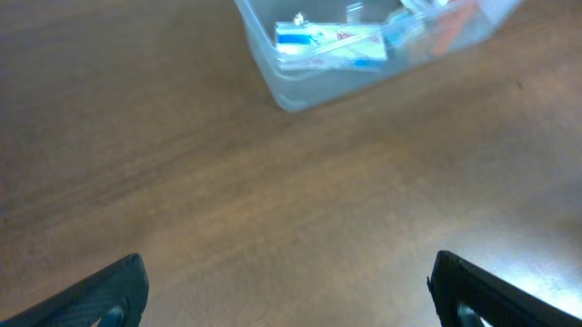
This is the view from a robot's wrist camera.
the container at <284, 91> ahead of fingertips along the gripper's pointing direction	22.8 cm
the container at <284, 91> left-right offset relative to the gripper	left 0.7 cm
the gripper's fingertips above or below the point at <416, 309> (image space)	above
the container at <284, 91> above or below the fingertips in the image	above
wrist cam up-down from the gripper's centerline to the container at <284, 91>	up 0.7 cm
